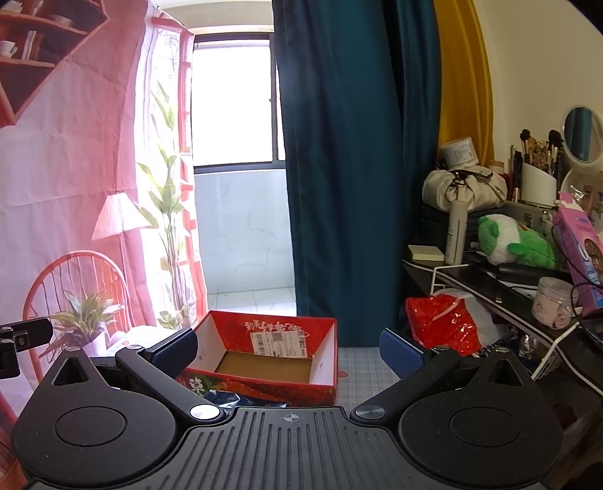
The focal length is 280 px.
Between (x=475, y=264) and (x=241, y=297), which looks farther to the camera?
(x=241, y=297)

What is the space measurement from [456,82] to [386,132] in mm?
515

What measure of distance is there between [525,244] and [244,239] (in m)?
2.00

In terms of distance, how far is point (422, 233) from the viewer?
74.5cm

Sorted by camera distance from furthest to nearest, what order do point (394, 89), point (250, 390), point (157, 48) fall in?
point (157, 48) > point (394, 89) > point (250, 390)

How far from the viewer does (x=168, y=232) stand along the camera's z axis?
1.02 meters

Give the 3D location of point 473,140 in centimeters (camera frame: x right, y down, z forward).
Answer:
(63.5, -42.9, 74.7)

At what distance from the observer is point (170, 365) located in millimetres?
100

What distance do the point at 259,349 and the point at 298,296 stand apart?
173 millimetres

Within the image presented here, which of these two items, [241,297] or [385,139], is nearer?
[385,139]

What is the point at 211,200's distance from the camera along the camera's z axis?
2.12 meters

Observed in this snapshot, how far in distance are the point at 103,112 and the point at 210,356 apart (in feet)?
2.42

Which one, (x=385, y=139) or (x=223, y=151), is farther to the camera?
(x=223, y=151)

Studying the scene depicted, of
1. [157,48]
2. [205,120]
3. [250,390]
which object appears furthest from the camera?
[205,120]

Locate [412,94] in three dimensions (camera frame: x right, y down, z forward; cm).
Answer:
(32.6, -44.8, 59.1)

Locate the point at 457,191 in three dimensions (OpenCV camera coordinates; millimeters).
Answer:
(417, -183, 591)

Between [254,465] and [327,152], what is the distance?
0.65 meters

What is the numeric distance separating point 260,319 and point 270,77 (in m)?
2.17

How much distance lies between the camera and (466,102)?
0.71 metres

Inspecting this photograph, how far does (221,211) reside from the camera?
7.074 feet

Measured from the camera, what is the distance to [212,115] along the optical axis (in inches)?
80.33

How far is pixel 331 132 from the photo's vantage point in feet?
1.92

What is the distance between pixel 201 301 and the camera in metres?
1.28
